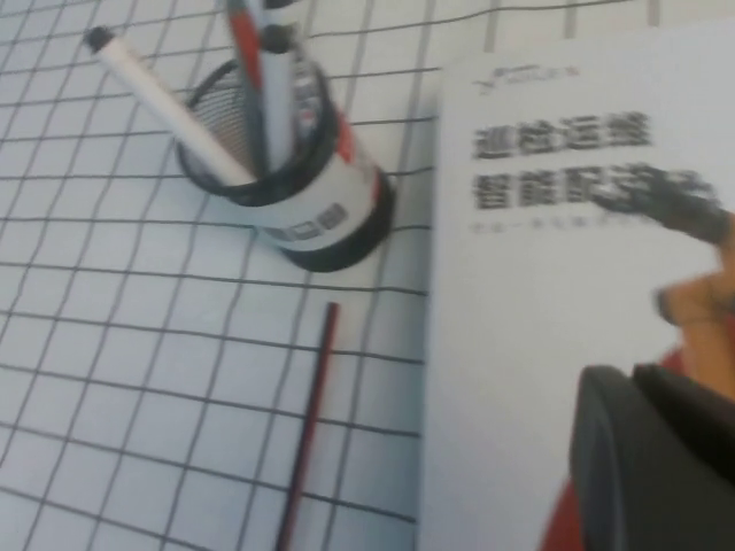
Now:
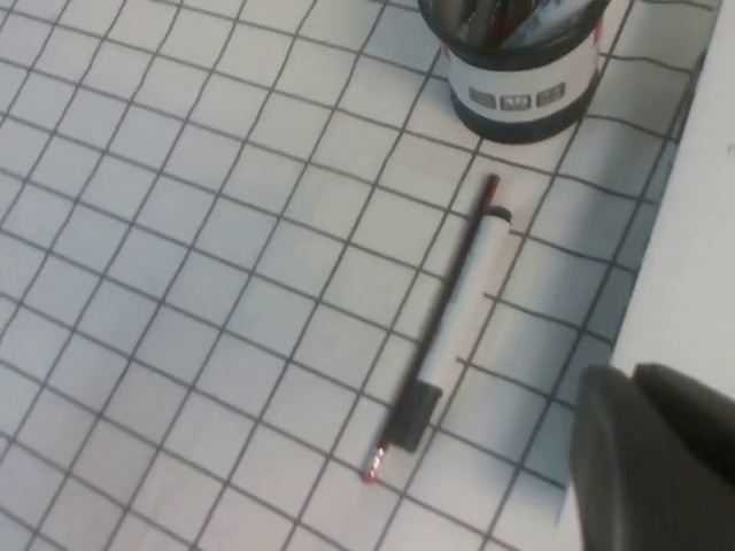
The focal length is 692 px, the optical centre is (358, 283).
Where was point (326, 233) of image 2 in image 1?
[186, 395]
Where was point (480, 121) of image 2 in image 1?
[297, 257]
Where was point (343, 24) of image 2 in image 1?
[182, 200]
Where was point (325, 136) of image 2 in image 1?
[177, 302]
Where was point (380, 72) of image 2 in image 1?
[217, 234]
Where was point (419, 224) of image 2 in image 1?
[266, 365]
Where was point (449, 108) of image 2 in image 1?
[278, 252]
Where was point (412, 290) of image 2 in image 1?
[267, 433]
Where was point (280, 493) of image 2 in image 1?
out of view
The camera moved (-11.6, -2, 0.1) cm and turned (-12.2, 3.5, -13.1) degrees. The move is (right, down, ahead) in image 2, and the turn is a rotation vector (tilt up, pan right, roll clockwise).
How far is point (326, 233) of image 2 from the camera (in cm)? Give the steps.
Match in image 1: (186, 395)
Lens distortion: small
With the camera's turn undone = (186, 395) rotated by (12.2, -3.5, 13.1) degrees = (137, 201)
Parallax in x = 137 - 326 = -189 px
Pixels from centre = 137 - 358 = -221 px
Depth = (focal length * move right - pixels from centre * move ahead) / parallax = (692 * (-11.6) - (-221) * 0.1) / (-189) = (-8027.2 - (-22.1)) / (-189) = -8005.1 / (-189) = 42.4 cm
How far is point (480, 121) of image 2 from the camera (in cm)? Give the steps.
Match in image 1: (297, 257)
Lens distortion: small
With the camera's turn undone = (297, 257) rotated by (12.2, -3.5, 13.1) degrees = (277, 88)
Parallax in x = 277 - 480 = -203 px
Pixels from centre = 277 - 358 = -81 px
Depth = (focal length * move right - pixels from centre * move ahead) / parallax = (692 * (-11.6) - (-81) * 0.1) / (-203) = (-8027.2 - (-8.1)) / (-203) = -8019.1 / (-203) = 39.5 cm
